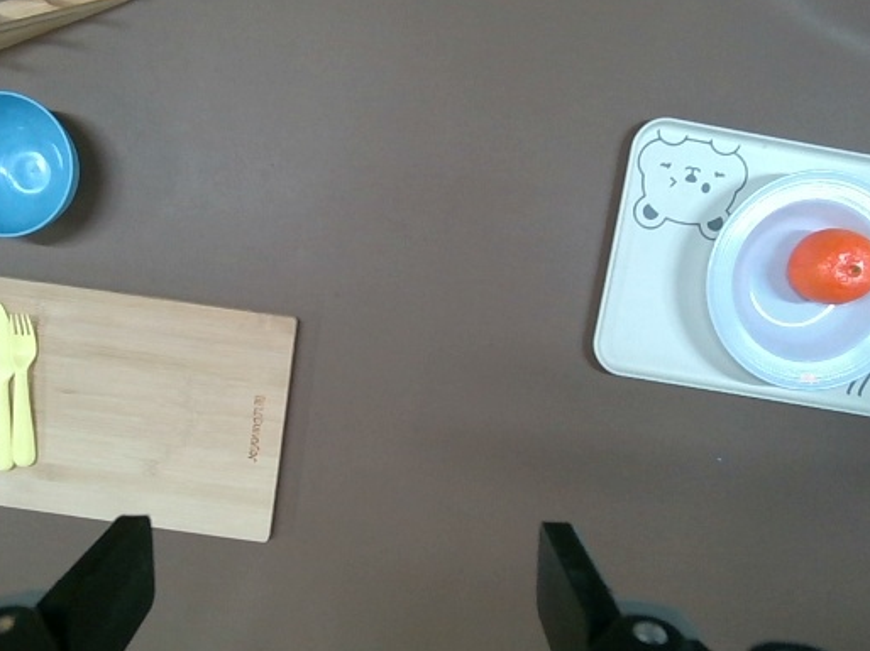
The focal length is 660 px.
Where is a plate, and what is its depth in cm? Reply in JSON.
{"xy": [798, 344], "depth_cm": 68.7}
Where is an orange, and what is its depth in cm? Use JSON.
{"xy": [835, 268], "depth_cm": 62.1}
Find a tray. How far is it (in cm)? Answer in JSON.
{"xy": [655, 335], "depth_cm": 68.4}
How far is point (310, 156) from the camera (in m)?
0.667
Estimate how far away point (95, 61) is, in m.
0.657
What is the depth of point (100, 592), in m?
0.125
